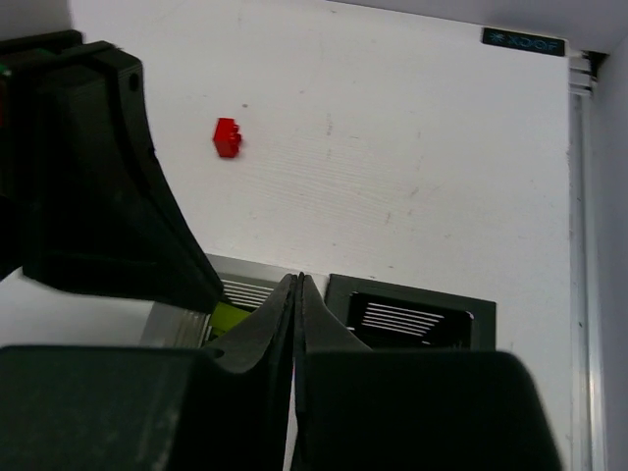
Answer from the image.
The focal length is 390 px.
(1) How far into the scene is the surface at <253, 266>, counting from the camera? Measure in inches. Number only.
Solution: 10.0
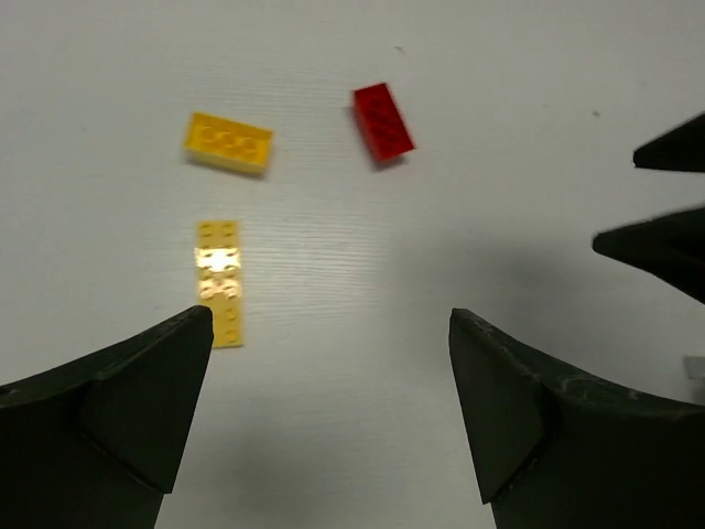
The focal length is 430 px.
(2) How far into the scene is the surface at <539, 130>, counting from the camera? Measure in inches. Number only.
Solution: 16.2
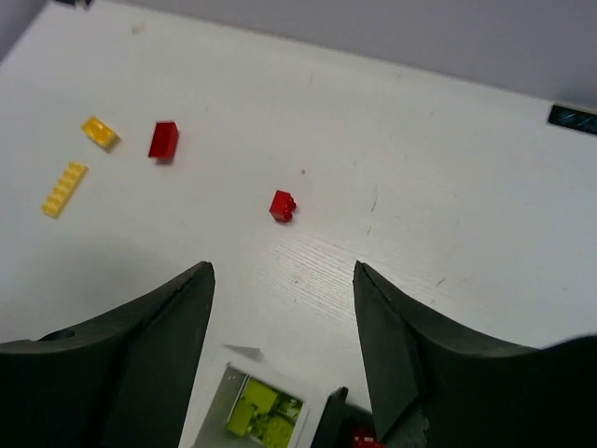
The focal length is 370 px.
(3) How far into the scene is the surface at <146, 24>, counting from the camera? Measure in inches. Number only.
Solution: 27.6
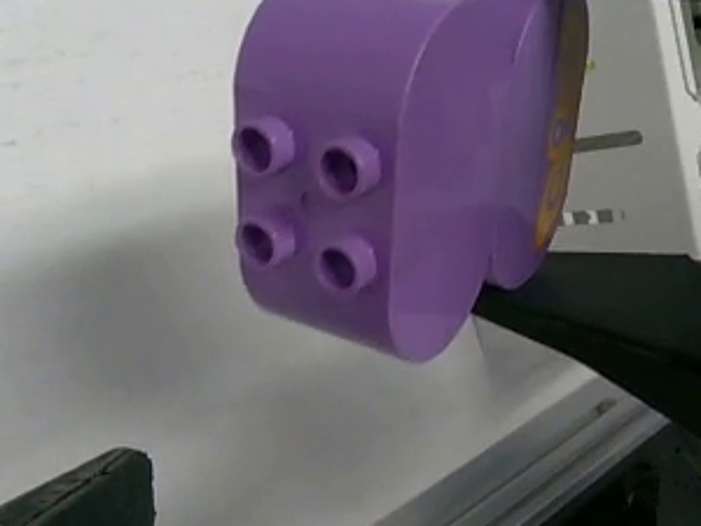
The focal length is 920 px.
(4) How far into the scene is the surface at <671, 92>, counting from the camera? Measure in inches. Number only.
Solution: 13.6
